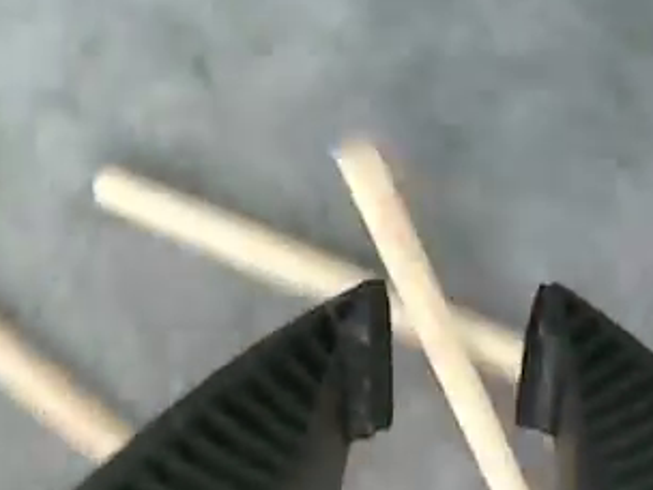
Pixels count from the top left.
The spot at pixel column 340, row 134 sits 14.2 cm from the camera.
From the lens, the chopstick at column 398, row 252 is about 14.7 cm away.
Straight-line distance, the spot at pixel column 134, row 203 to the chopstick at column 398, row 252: 3.9 cm.
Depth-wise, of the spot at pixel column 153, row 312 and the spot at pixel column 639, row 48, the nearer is the spot at pixel column 639, row 48.
